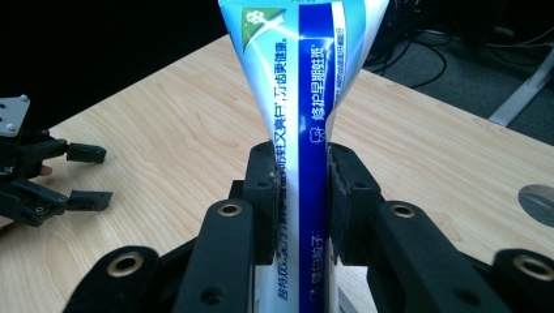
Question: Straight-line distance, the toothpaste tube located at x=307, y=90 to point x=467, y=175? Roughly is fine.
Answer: 12 inches

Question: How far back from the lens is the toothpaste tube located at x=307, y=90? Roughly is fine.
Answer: 3 inches

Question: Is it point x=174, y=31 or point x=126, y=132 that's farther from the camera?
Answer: point x=174, y=31

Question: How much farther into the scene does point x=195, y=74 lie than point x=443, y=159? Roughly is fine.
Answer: 6 inches

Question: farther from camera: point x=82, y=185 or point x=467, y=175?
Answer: point x=82, y=185

